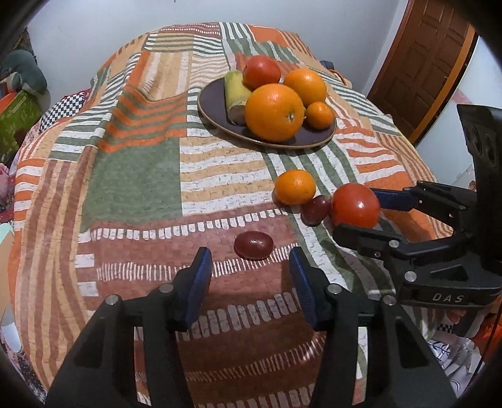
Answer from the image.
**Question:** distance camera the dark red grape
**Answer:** It's roughly 13.0 cm from the lens.

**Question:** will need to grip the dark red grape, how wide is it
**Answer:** Something like 2.9 cm.

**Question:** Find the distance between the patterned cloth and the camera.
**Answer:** Roughly 16.3 cm.

